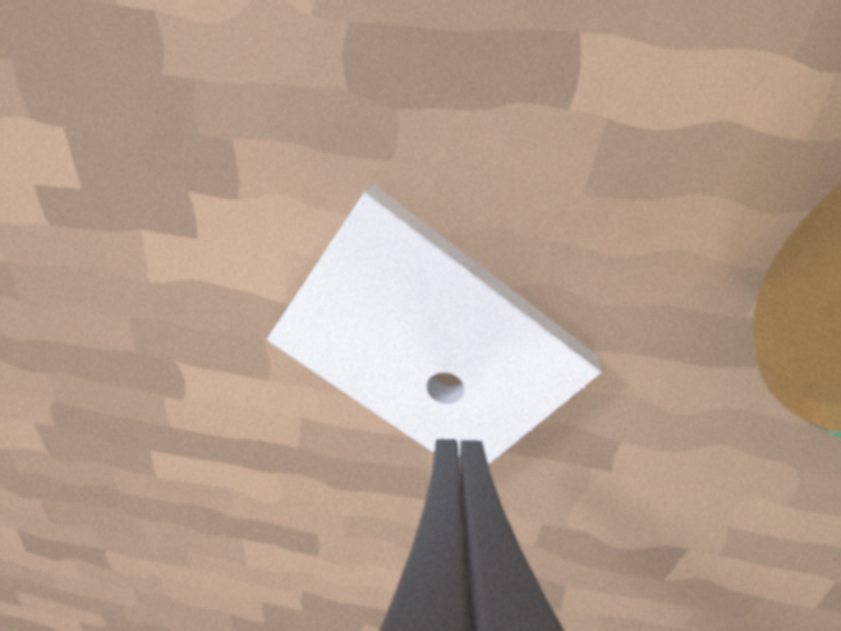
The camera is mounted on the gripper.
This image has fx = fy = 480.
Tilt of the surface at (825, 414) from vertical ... 22 degrees
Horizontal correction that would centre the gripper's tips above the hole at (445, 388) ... 0.7 cm
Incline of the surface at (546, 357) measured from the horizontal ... 0 degrees
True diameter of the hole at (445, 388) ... 1.2 cm
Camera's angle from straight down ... 30 degrees
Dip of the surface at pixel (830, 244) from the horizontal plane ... 90 degrees
